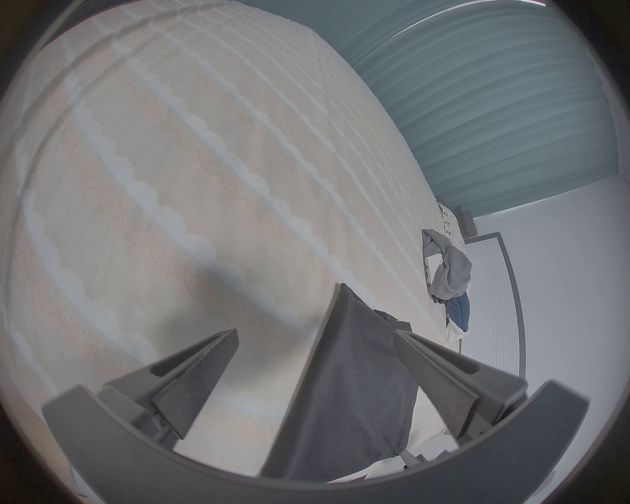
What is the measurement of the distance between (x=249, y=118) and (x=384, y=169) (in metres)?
0.35

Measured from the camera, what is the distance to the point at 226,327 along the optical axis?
10.5 cm

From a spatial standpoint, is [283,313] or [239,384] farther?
[283,313]

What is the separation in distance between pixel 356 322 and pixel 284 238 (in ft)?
0.38

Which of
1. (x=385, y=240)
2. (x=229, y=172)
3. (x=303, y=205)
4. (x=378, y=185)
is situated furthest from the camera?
(x=378, y=185)

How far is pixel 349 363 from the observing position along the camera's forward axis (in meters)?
0.15

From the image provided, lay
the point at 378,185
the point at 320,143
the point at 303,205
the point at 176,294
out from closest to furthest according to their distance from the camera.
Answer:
the point at 176,294 < the point at 303,205 < the point at 320,143 < the point at 378,185

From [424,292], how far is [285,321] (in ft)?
1.39

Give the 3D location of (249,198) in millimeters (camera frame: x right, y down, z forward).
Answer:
(-55, -47, 137)

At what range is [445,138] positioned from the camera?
938mm

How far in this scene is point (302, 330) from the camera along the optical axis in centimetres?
14.5

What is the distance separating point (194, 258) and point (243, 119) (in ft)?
0.50

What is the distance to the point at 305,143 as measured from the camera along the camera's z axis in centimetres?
20.1

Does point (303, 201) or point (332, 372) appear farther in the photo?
point (303, 201)

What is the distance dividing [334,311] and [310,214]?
105 millimetres

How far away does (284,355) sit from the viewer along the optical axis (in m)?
0.13

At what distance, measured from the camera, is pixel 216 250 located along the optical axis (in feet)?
0.37

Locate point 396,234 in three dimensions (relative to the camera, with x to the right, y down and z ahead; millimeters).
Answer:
(175, -37, 336)

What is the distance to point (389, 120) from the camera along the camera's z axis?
2.393ft

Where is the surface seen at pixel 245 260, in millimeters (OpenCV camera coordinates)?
(-52, 6, 125)

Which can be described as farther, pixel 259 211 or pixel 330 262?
pixel 330 262

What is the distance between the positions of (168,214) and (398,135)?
1056 mm

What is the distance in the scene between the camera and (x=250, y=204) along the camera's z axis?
137 mm
